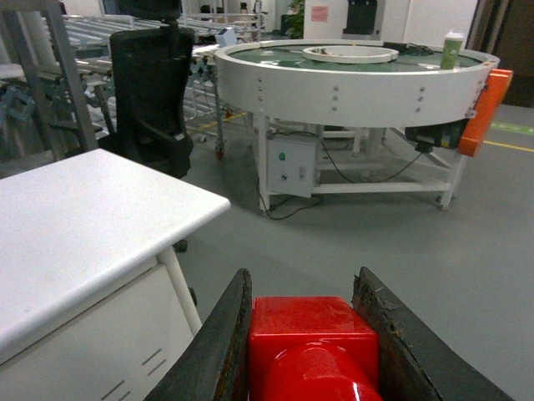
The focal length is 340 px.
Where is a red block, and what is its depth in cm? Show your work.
Pixel: (314, 350)
Endpoints: (249, 348), (378, 348)
Apparent size = 378 − 249 = 129 px
Physical size ≈ 3.1 cm
Depth = focal length × physical size ÷ apparent size = 340 × 3.1 ÷ 129 = 8.2 cm
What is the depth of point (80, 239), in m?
0.57
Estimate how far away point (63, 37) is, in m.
1.05
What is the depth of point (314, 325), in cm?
8.2
